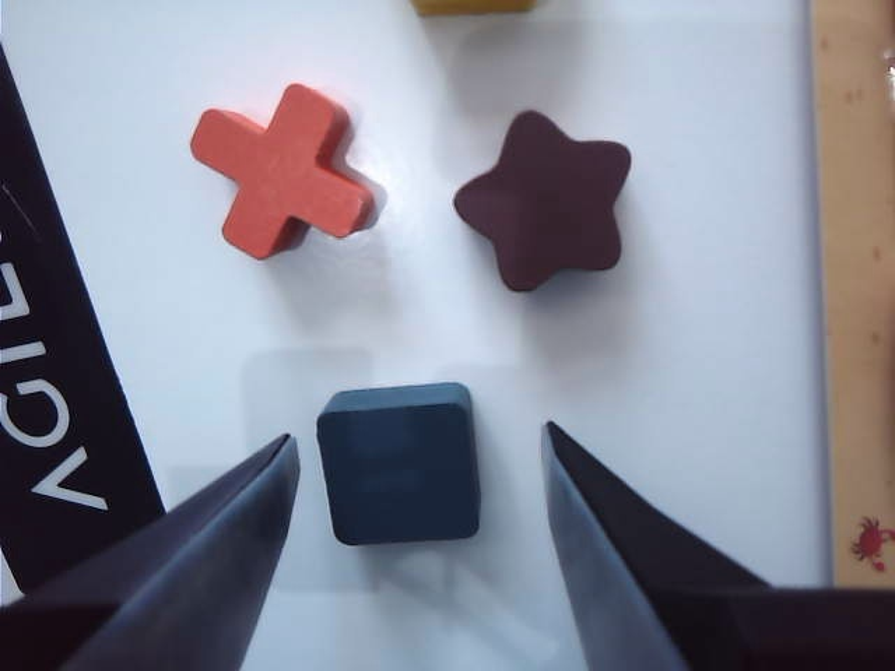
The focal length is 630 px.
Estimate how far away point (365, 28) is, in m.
0.130
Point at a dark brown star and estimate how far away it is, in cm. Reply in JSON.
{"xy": [541, 206], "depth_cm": 12.5}
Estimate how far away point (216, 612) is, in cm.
8.0
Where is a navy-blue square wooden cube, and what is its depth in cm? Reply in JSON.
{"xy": [399, 443], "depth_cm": 13.8}
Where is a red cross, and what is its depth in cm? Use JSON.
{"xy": [290, 185], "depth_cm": 12.7}
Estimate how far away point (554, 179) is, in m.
0.123
